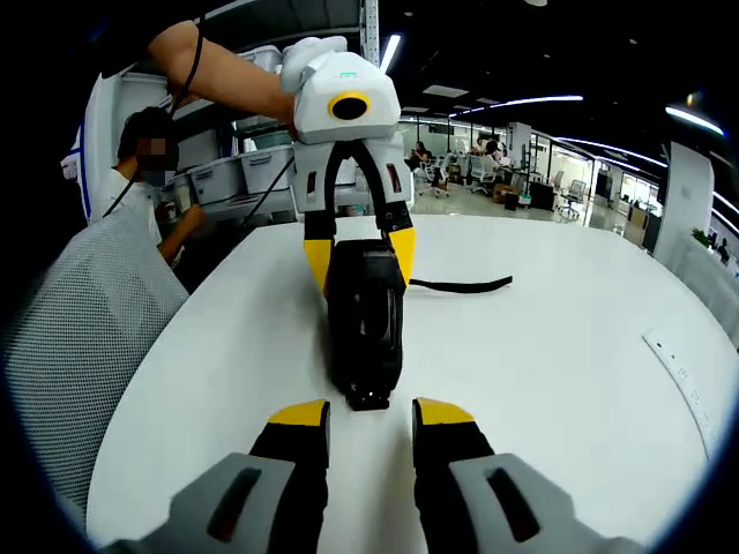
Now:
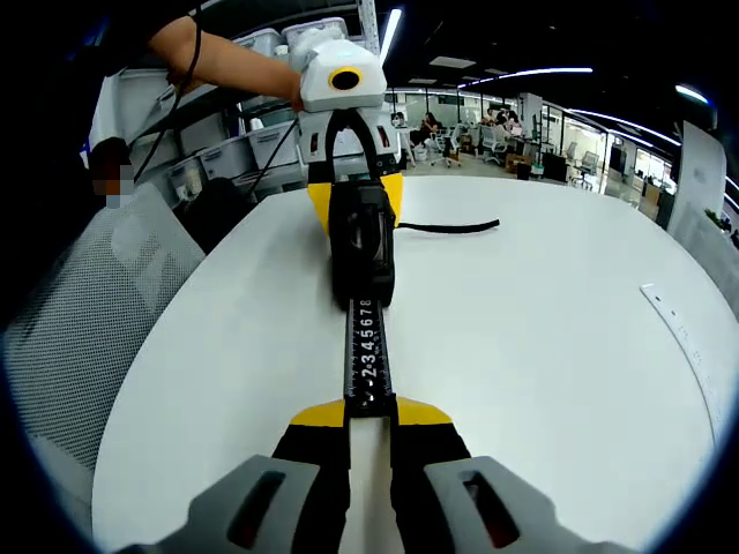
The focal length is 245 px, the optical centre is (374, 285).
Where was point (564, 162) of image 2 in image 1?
[551, 191]
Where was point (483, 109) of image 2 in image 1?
[472, 138]
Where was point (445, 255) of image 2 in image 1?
[455, 315]
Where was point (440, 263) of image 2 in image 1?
[451, 326]
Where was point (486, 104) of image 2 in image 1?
[476, 134]
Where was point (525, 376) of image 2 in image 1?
[542, 450]
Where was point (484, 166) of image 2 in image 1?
[472, 197]
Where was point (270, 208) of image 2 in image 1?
[260, 242]
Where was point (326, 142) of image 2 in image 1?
[325, 184]
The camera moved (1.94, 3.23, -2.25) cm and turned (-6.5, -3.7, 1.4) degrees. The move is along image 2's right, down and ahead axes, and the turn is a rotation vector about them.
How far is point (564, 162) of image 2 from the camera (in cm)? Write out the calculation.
In image 1: (551, 191)
Lens distortion: too large to triangulate
Depth by eye ≈ 323.8 cm
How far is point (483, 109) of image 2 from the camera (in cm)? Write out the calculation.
In image 1: (472, 138)
Lens distortion: too large to triangulate
Depth by eye ≈ 440.1 cm
